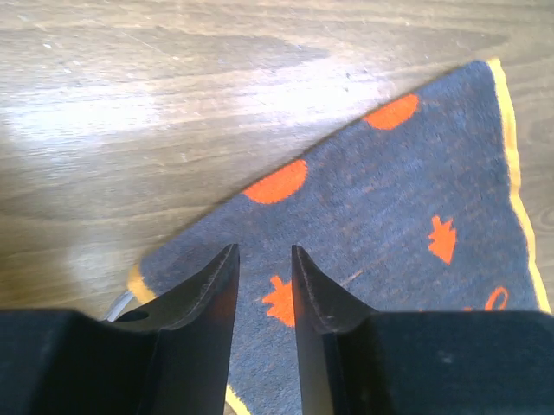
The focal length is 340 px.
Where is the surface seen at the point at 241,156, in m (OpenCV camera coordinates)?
(-0.021, -0.031, 0.194)

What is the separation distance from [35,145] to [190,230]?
8.5 centimetres

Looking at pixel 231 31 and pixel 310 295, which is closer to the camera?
pixel 310 295

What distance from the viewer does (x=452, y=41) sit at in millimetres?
218

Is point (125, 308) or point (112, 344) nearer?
point (112, 344)

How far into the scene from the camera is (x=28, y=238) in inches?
6.73

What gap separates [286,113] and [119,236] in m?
0.115

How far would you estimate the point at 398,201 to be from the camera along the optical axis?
22.3 cm

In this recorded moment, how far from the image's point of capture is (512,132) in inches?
9.37

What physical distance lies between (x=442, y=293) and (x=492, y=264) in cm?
5.1

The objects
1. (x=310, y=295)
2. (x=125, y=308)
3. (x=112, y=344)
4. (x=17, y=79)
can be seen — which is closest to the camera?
(x=112, y=344)

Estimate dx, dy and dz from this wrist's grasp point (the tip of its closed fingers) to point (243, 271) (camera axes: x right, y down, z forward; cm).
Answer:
(-1.5, 1.7, 5.2)

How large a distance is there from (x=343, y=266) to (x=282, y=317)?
5.1 cm

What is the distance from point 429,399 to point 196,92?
0.181m

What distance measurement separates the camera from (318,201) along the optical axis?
0.206 meters

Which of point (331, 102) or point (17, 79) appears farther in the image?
point (331, 102)

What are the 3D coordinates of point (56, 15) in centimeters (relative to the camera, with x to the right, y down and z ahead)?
(-10.4, -9.2, 15.7)

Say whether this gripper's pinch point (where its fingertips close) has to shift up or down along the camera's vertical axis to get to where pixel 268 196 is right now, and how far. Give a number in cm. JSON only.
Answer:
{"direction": "up", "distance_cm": 2.7}

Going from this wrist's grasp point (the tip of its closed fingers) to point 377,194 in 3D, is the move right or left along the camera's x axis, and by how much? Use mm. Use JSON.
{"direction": "right", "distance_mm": 70}

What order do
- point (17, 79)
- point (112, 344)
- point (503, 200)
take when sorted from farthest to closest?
point (503, 200)
point (17, 79)
point (112, 344)

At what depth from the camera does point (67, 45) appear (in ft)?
0.525

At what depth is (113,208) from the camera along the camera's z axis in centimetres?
18.0

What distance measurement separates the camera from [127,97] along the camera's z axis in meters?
0.172

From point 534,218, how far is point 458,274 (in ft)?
0.280

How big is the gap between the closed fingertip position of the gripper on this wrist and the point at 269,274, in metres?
0.062

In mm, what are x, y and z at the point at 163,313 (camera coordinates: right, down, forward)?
(-26, 23, 77)

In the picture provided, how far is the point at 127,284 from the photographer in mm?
189
